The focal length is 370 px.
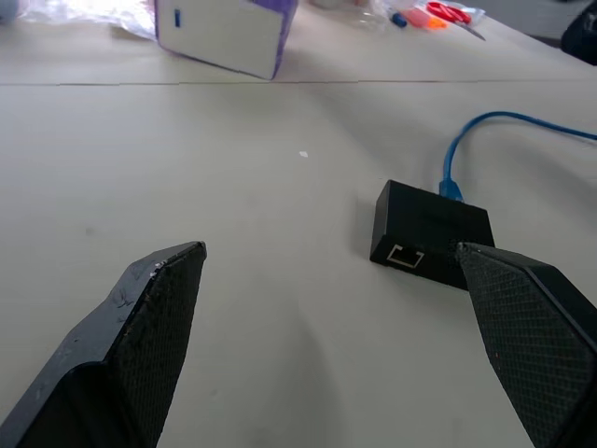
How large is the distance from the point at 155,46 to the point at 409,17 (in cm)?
39.2

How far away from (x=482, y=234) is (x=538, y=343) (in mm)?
118

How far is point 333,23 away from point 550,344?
45.4cm

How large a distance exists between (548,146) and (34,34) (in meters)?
0.414

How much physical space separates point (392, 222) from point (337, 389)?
77mm

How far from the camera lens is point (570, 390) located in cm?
6.0

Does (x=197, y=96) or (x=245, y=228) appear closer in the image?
(x=245, y=228)

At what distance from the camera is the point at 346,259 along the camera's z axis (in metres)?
0.174

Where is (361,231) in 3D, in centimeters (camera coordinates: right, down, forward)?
(3.2, 0.3, 18.9)

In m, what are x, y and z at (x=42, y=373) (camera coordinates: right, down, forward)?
(-0.040, 0.023, 0.057)

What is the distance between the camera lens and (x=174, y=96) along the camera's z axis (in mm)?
241

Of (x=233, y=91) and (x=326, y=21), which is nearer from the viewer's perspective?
(x=233, y=91)

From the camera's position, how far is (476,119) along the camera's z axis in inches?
12.35

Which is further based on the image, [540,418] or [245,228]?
[245,228]

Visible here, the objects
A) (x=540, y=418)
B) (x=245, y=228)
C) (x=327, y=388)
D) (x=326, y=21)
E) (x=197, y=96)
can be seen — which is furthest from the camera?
(x=326, y=21)

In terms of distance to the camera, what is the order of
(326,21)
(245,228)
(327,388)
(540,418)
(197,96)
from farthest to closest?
(326,21) > (197,96) > (245,228) > (327,388) > (540,418)

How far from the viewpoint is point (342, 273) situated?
166 mm

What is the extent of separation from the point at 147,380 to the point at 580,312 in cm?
7.7

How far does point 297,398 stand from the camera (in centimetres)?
11.8

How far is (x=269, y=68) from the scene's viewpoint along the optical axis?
0.917 feet

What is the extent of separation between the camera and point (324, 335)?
13.9cm

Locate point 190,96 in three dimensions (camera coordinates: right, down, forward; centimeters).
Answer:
(-7.1, -8.6, 24.6)

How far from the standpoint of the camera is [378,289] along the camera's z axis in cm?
16.4
